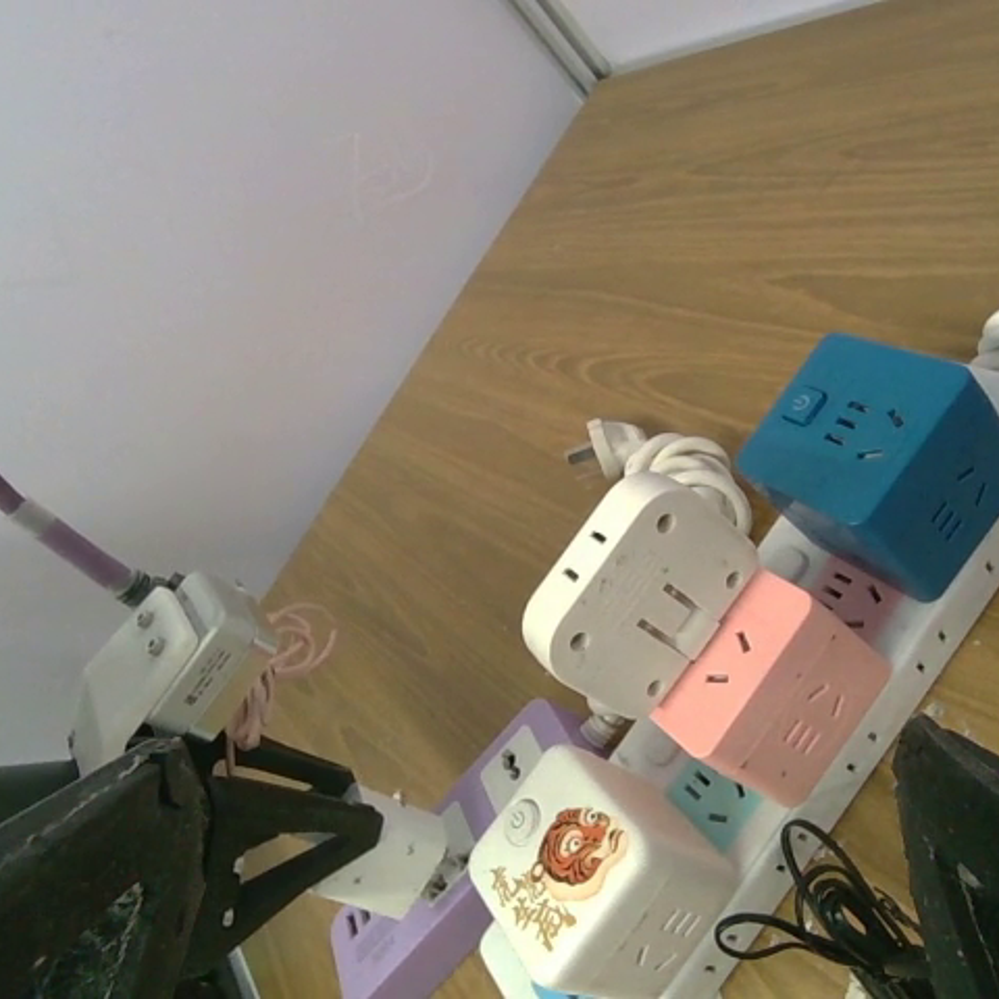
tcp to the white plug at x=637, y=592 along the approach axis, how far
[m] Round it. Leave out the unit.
0.12
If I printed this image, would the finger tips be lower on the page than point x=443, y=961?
no
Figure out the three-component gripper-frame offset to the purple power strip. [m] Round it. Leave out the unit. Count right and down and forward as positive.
-0.07, 0.26, 0.16
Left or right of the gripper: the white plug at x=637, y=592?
right
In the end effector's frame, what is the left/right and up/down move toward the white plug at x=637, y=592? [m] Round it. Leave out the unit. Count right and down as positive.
0.02, 0.05
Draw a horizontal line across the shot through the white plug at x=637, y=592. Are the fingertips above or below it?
below
